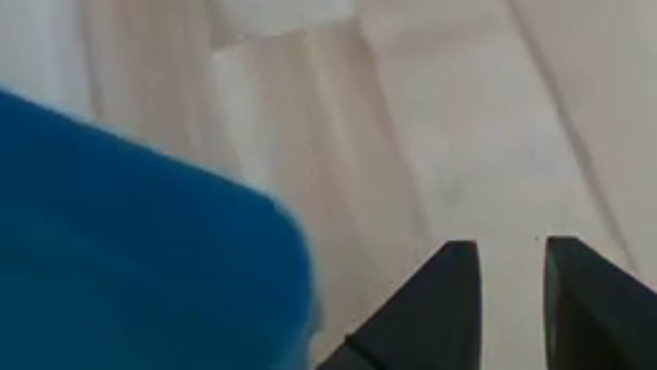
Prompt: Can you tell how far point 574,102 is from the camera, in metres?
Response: 0.224 m

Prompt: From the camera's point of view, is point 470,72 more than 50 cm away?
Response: no

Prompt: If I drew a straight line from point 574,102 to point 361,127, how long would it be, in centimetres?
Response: 6.0 cm

